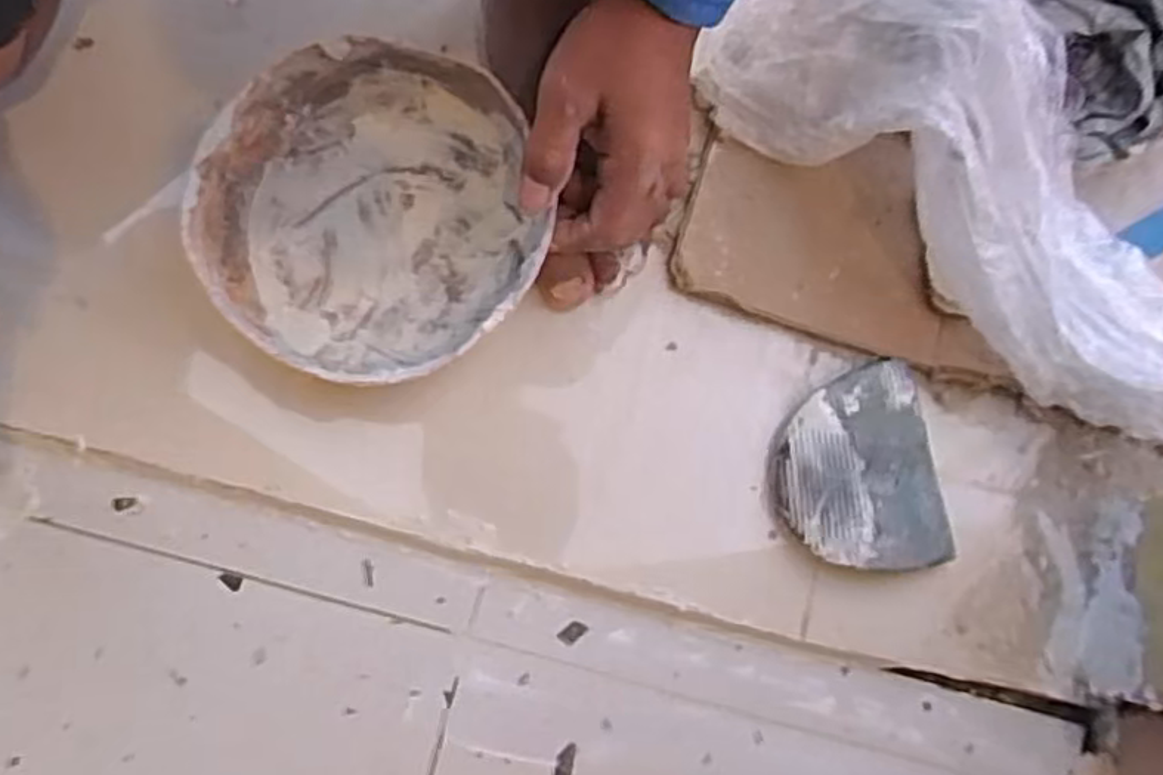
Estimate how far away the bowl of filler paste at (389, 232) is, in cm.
47.6
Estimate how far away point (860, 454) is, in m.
0.466
